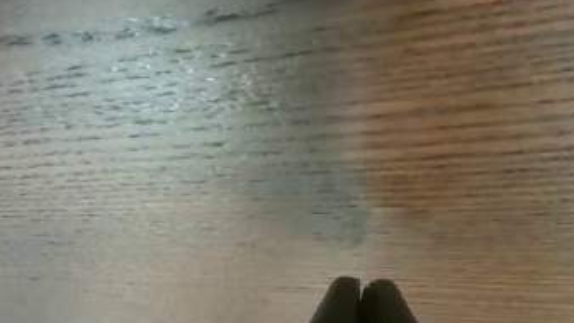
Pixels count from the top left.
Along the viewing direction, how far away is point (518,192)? 7.9 cm
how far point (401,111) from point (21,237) 11.0 cm
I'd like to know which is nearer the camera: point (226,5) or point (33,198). point (226,5)
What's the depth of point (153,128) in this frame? 9.3 cm
